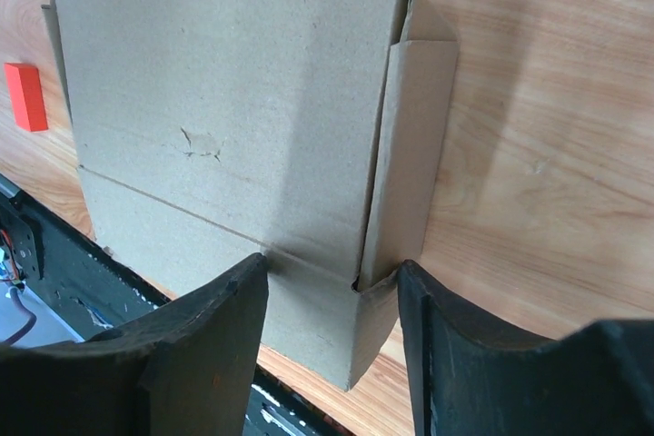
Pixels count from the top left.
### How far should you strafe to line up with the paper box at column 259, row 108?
Best guess: 2.4 centimeters to the left.

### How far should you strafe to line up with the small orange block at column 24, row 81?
Best guess: 25.0 centimeters to the left.

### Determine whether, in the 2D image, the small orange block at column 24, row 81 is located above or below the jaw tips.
The small orange block at column 24, row 81 appears above the jaw tips in the 2D image.

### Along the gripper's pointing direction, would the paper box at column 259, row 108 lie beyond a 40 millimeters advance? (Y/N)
N

